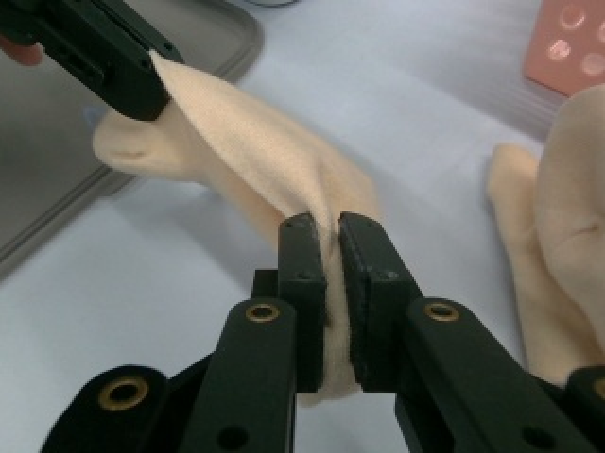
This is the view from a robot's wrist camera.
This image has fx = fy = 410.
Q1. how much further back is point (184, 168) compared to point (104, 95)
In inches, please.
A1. 0.9 inches

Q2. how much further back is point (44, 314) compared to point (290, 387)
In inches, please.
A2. 5.1 inches

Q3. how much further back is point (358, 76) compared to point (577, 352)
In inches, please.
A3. 3.7 inches

